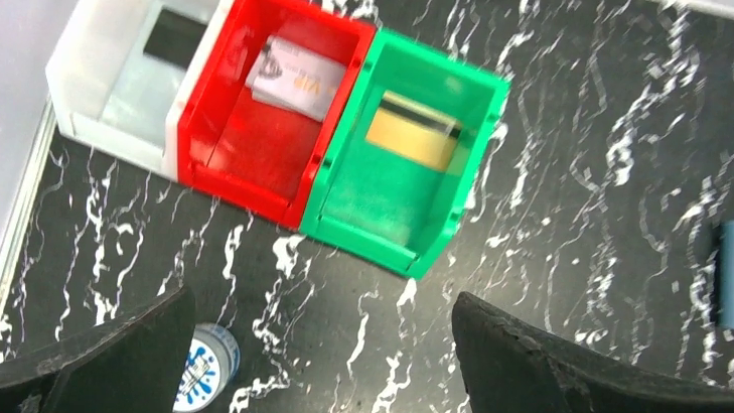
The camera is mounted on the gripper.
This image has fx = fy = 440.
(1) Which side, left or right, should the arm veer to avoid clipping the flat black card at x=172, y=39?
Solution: right
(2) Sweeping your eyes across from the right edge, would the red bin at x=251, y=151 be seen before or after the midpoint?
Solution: after
